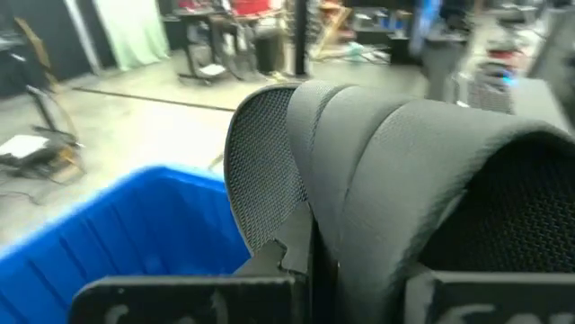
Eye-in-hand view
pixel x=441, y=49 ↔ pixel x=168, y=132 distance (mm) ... 2932
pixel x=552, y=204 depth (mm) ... 82
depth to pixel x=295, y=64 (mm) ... 929
